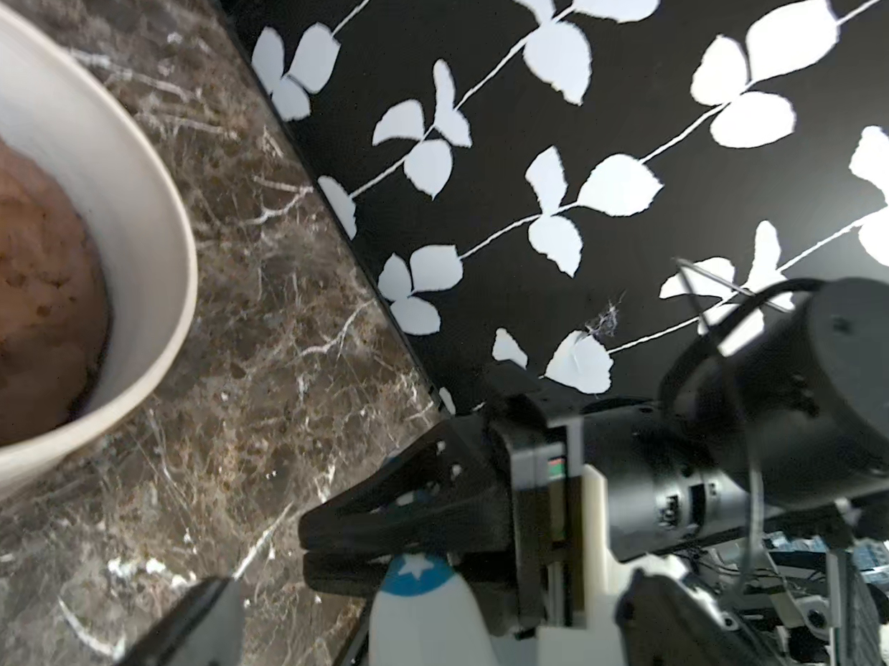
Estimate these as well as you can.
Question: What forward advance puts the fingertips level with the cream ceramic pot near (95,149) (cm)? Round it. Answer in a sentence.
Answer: The axial distance from the jaws to the cream ceramic pot near (95,149) is 20 centimeters.

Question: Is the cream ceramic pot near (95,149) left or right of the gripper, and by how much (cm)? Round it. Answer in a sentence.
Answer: The left-right offset of the cream ceramic pot near (95,149) with respect to the end effector is 17 centimeters to the left.

